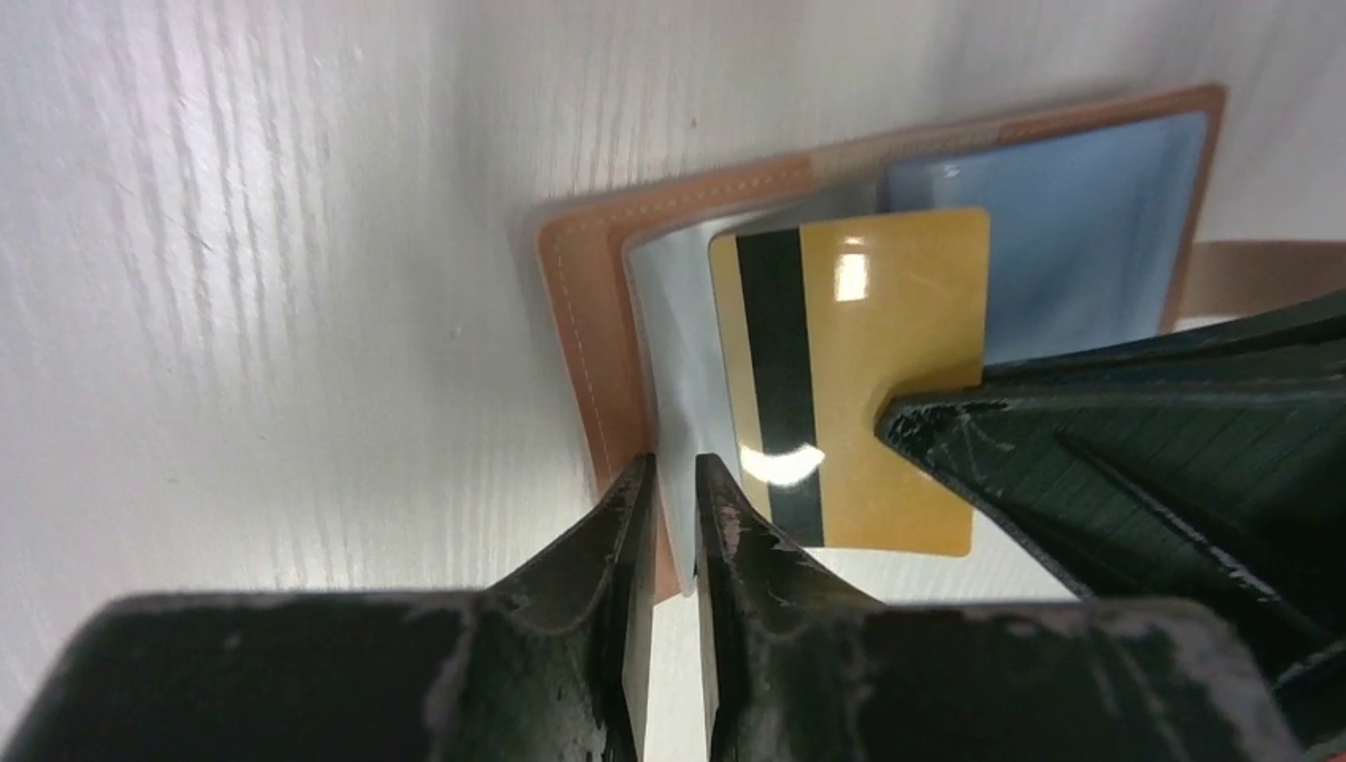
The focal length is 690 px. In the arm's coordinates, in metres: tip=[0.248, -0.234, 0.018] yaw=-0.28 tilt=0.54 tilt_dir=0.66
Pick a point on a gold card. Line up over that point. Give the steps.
Gold card: pixel (848, 294)
Going straight down, the gripper lands at: (658, 442)
Error right in the picture ≈ 0.038 m
Error up in the picture ≈ 0.036 m
Picture right, in the arm's axes = (cos(yaw), sin(yaw)) = (cos(-0.28), sin(-0.28)) = (0.961, -0.276)
Picture up, in the arm's axes = (-sin(yaw), cos(yaw)) = (0.276, 0.961)
Move = error right * picture right + error up * picture up = 0.038 * (0.961, -0.276) + 0.036 * (0.276, 0.961) = (0.046, 0.024) m
Goal = tip + move = (0.248, -0.234) + (0.046, 0.024) = (0.294, -0.210) m
Length of the move = sqrt(0.046^2 + 0.024^2) = 0.052 m
Lined up before the move (within 0.02 m)? 0.052 >= 0.02, so no
